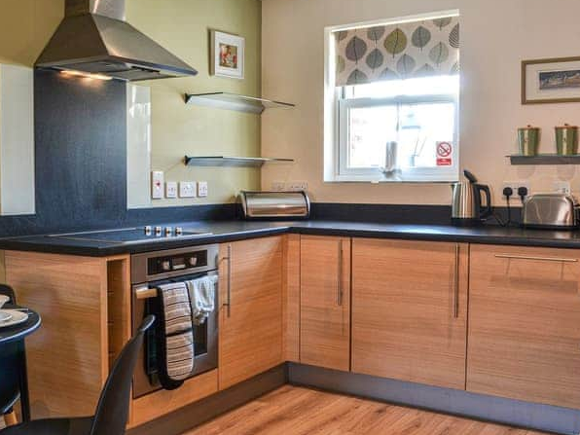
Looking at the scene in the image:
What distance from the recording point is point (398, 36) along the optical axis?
375 centimetres

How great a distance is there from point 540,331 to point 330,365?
1.05m

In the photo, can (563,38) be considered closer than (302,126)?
Yes

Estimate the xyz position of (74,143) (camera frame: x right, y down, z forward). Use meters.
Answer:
(-0.96, -0.33, 2.97)

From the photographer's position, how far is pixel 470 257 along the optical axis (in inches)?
115

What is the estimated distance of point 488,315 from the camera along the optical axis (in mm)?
2896

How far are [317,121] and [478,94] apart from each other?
984 millimetres

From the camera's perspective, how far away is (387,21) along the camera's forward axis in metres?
3.76

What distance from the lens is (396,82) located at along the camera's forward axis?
3862 millimetres

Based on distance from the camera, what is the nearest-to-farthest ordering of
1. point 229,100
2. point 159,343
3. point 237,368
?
point 159,343, point 237,368, point 229,100

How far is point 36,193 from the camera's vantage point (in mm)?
2810

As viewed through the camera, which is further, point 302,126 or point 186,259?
point 302,126

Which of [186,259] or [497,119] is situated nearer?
[186,259]

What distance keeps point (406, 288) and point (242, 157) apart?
57.2 inches

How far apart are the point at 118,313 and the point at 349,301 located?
3.94 feet

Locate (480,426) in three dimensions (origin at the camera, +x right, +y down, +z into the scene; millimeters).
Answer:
(844, 928, 2938)

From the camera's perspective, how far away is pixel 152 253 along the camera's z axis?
2.57m

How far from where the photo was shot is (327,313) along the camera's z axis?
10.9 ft

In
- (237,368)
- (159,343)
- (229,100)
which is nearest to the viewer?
(159,343)

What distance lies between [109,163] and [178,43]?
2.71ft

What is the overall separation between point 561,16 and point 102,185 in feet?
7.75

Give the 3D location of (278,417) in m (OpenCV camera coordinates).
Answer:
(-0.05, 0.92, 3.04)

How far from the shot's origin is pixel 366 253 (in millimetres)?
3170
